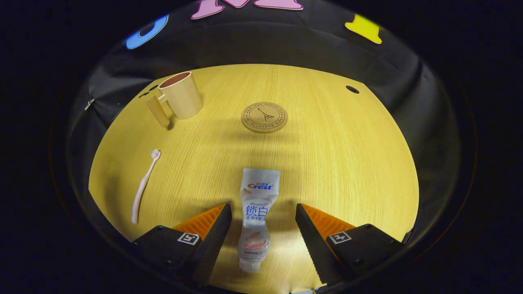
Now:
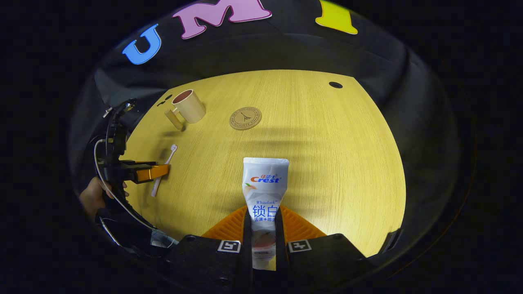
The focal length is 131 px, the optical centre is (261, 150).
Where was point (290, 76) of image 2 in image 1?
[304, 74]
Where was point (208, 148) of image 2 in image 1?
[211, 157]
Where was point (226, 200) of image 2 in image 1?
hidden
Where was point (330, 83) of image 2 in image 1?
[347, 87]
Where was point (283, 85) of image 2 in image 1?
[300, 82]
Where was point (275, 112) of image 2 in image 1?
[302, 113]
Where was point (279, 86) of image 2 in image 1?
[296, 83]
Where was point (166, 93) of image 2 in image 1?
[151, 83]
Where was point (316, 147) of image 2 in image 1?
[356, 159]
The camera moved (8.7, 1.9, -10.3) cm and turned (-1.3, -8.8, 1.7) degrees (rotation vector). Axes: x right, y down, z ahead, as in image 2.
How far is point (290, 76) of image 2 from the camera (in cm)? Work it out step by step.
In image 1: (304, 74)
Lens distortion: too large to triangulate
Depth ≈ 46.0 cm
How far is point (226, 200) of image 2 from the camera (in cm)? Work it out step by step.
In image 1: hidden, so can't triangulate
Depth ≈ 24.3 cm
